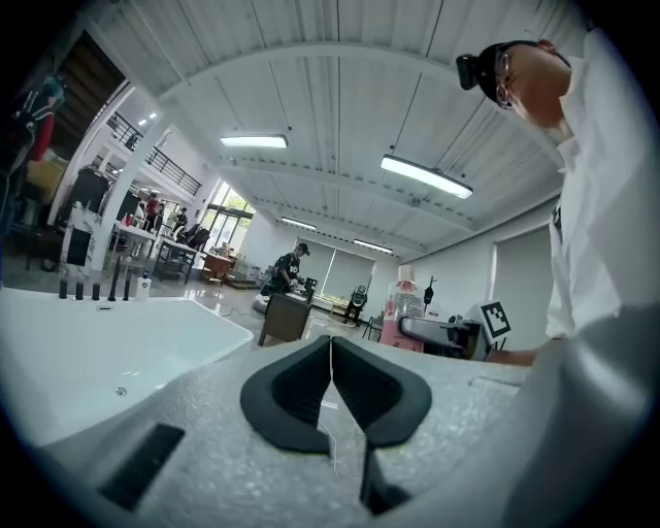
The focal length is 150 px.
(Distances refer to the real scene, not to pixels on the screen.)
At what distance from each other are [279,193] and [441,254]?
4.551 meters

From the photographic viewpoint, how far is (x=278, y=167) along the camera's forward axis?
2.639m

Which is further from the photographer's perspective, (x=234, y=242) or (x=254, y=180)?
(x=234, y=242)

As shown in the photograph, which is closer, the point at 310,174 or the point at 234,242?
the point at 310,174

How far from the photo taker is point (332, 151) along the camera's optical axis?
2.043 meters

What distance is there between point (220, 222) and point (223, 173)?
2592 mm

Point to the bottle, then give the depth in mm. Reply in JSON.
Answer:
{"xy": [401, 310], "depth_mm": 218}

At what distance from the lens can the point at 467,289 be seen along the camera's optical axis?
2.450 metres

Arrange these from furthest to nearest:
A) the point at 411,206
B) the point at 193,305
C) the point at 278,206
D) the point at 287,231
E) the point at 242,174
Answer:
1. the point at 287,231
2. the point at 278,206
3. the point at 242,174
4. the point at 411,206
5. the point at 193,305

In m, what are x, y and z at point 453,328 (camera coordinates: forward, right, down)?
(0.177, 0.173, 0.098)

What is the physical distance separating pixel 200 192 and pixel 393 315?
783.4 cm

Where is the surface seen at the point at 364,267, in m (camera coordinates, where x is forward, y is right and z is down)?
(4.958, 1.080, 0.261)

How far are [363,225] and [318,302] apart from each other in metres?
2.812

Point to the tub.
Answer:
(175, 324)

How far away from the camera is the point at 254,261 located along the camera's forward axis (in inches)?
204.63

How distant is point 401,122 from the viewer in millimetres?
1295

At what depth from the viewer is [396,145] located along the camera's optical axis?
1631 millimetres

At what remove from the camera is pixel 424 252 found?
4097 millimetres

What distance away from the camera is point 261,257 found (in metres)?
5.198
